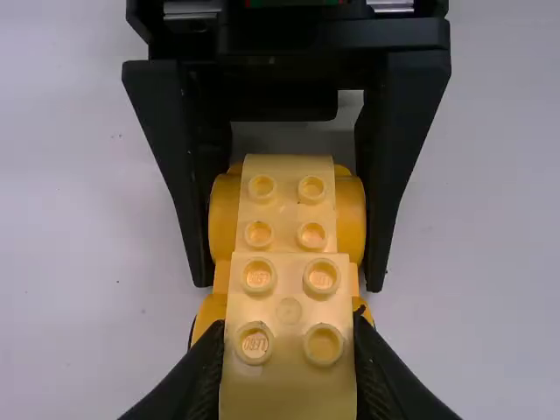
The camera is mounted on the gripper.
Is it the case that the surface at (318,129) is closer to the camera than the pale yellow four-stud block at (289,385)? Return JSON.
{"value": false}
